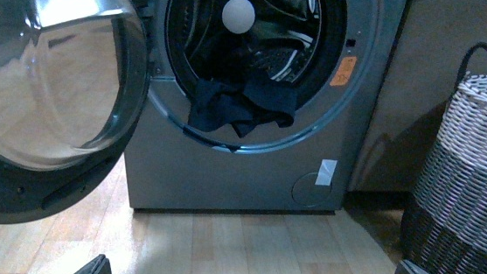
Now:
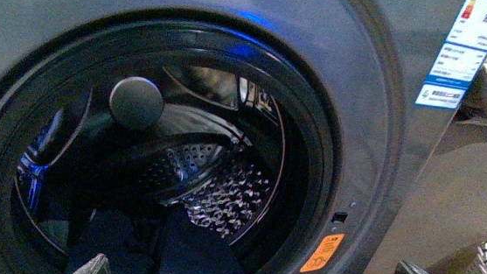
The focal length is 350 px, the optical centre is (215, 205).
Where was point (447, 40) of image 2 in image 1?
out of view
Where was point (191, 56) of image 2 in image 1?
out of view
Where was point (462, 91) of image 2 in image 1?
out of view
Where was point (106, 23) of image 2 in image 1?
out of view
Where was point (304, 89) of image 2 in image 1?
out of view
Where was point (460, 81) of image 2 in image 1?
out of view
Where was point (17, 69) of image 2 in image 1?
out of view
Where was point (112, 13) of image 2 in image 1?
out of view
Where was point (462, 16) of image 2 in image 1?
out of view
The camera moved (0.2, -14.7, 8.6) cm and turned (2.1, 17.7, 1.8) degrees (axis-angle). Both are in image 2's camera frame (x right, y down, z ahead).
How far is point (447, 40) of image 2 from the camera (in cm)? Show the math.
Same point in image 1: out of view, so can't triangulate
Estimated depth ≈ 30.9 cm
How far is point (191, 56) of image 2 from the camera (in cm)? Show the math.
Same point in image 1: out of view, so can't triangulate
Estimated depth ≈ 26.4 cm
